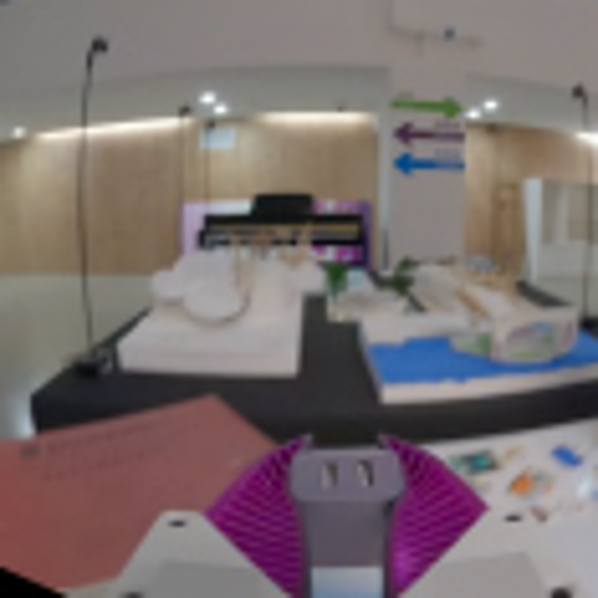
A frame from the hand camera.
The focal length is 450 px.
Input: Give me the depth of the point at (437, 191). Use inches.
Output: 123.7 inches
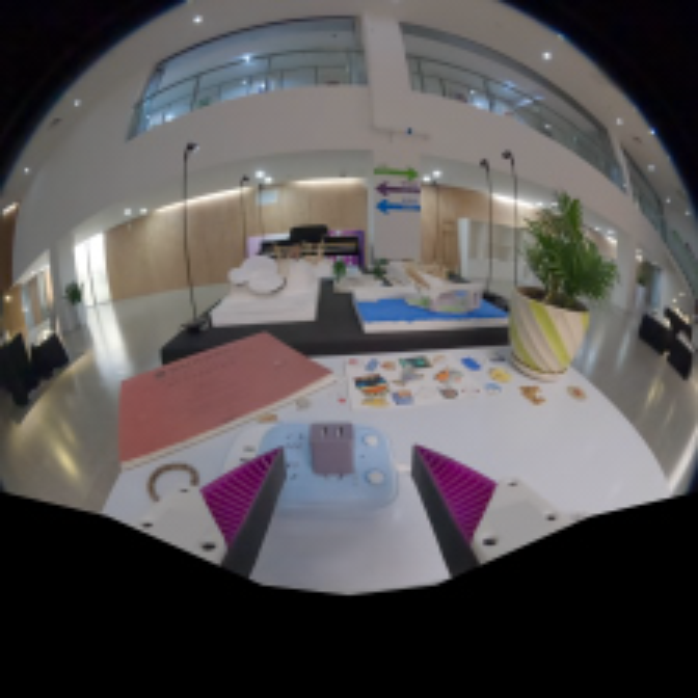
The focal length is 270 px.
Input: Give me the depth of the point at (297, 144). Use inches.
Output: 98.5 inches
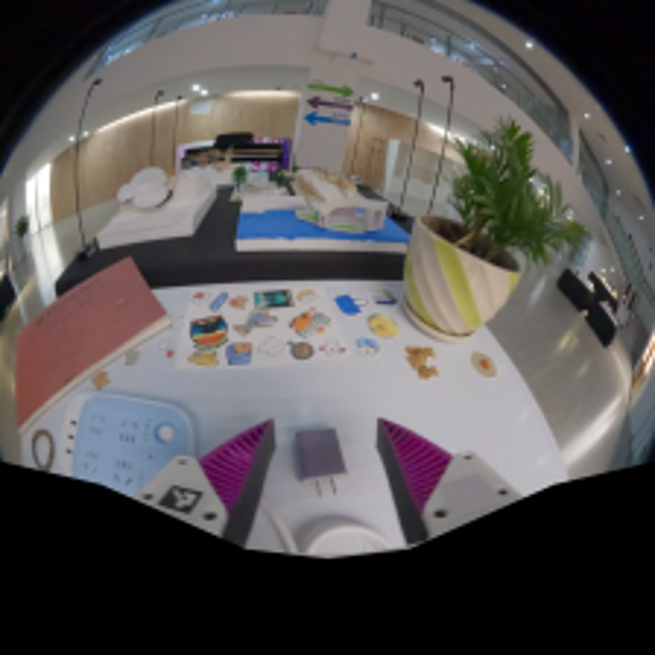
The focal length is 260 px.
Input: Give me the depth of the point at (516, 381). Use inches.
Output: 12.7 inches
